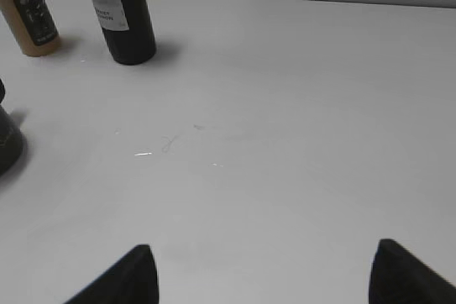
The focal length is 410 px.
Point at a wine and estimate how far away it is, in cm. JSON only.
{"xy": [127, 34], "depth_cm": 49.6}
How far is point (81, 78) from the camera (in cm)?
51.1
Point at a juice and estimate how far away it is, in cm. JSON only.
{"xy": [30, 30], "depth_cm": 51.1}
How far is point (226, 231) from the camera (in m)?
0.369
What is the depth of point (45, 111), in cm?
47.4
